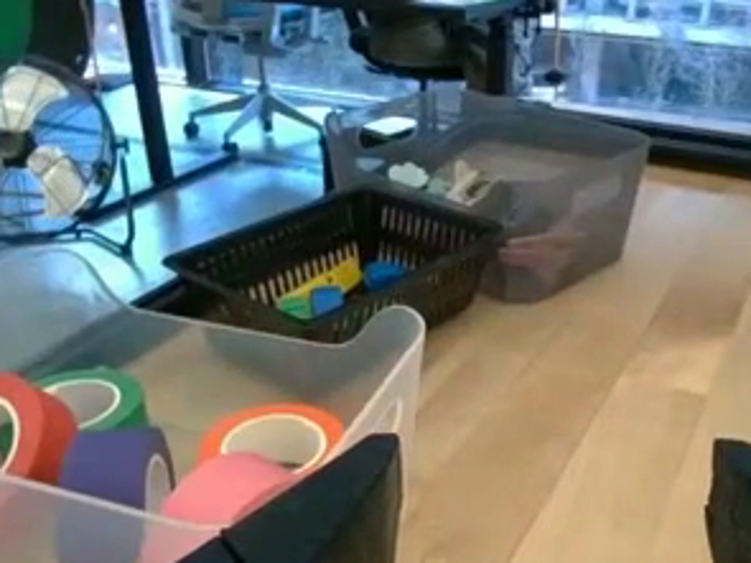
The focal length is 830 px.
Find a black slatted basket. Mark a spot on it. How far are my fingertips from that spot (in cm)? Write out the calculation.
Where the fingertips would meet: at (550, 473), depth: about 11.0 cm
Black slatted basket: at (372, 222), depth: about 53.0 cm
Forward = object depth - fingertip depth = 53.0 - 11.0 = 42.0 cm
Right of the fingertips: about -7.5 cm
Down from the fingertips: about -8.7 cm
Straight-line distance = sqrt(forward^2 + right^2 + down^2) = sqrt(42.0^2 + (-7.5)^2 + (-8.7)^2) = 43.5 cm
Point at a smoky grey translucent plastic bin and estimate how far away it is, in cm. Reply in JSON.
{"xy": [34, 319], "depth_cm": 36.7}
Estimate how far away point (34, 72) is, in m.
2.384
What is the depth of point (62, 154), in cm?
242.6
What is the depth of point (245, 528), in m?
0.077
